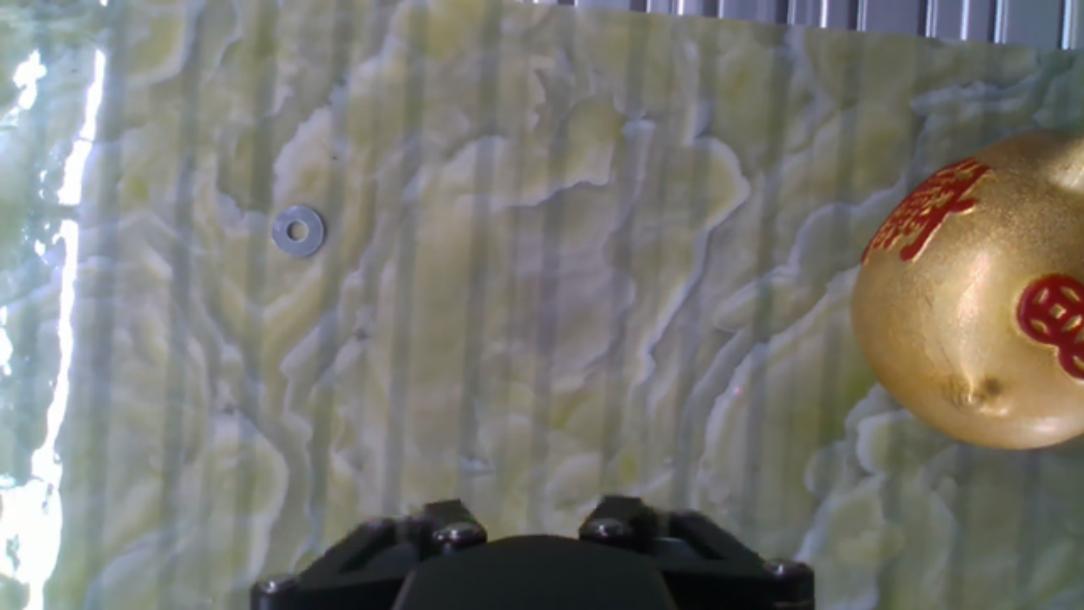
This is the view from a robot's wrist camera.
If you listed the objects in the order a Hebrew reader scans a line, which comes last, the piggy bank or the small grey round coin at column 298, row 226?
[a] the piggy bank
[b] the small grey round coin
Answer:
b
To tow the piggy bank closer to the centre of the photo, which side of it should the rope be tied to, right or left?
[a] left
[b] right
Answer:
a
